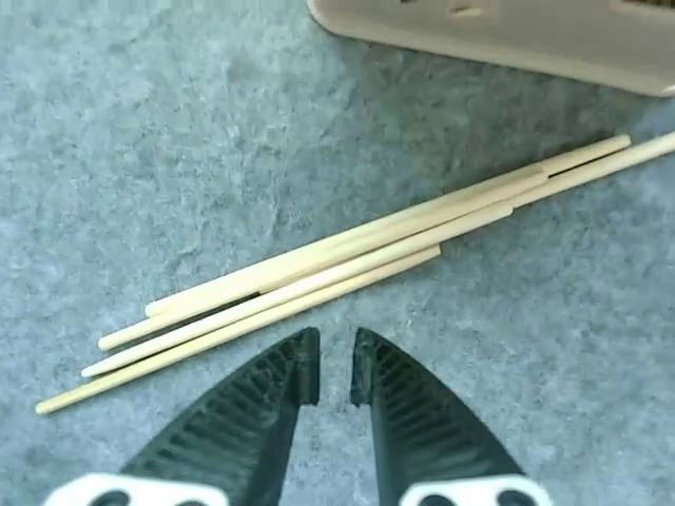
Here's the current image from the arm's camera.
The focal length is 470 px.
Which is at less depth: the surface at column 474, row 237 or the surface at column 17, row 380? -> surface at column 474, row 237
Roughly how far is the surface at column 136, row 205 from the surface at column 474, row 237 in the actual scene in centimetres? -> 13.9
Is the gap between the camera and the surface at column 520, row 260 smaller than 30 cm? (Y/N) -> Y
